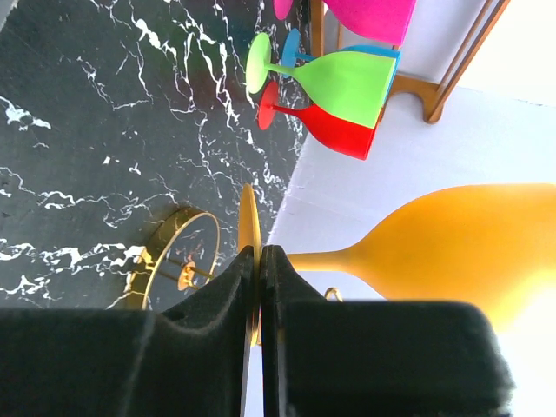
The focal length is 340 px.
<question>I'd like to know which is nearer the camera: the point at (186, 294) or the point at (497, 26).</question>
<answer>The point at (186, 294).</answer>
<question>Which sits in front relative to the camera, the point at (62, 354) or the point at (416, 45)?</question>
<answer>The point at (62, 354).</answer>
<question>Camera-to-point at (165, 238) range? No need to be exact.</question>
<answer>337 mm.</answer>
